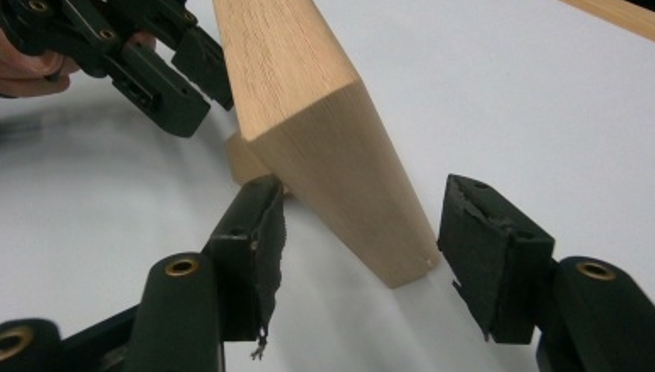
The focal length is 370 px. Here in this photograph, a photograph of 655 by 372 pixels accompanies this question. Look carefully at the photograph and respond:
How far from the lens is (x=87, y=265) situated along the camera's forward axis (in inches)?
7.33

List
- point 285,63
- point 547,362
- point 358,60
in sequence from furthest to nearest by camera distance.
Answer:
point 358,60
point 285,63
point 547,362

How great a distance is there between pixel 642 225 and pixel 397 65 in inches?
7.33

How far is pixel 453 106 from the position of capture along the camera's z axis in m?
0.256

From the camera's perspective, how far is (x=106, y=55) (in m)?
0.148

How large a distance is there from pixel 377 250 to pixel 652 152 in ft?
0.660

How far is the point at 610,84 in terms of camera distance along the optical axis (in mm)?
264

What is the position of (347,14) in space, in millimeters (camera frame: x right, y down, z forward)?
(18, -161, 345)

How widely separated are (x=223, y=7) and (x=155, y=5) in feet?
0.304

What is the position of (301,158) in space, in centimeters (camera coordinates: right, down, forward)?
(-0.6, -0.6, 8.8)

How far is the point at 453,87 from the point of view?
269 millimetres

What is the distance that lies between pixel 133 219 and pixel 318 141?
0.160 meters

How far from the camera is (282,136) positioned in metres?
0.083

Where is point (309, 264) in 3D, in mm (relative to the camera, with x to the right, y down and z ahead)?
(-9, 39, 182)

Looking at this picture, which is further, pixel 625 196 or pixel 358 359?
pixel 625 196

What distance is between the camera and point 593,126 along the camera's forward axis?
0.237 meters

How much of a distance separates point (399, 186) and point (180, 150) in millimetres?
173

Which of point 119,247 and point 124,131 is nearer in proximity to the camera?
point 119,247

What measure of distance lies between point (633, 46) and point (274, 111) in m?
0.345

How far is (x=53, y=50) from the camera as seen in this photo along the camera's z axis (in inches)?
5.67

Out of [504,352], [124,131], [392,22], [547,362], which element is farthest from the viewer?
[392,22]

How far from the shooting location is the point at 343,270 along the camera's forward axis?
0.179 metres
